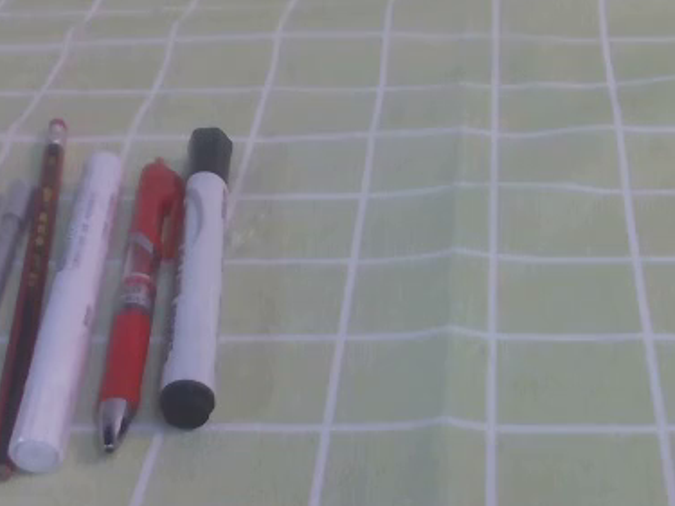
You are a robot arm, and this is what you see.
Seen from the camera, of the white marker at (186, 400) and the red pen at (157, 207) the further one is the red pen.
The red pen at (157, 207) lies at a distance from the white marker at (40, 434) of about eleven centimetres.
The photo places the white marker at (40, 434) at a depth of thirty centimetres.
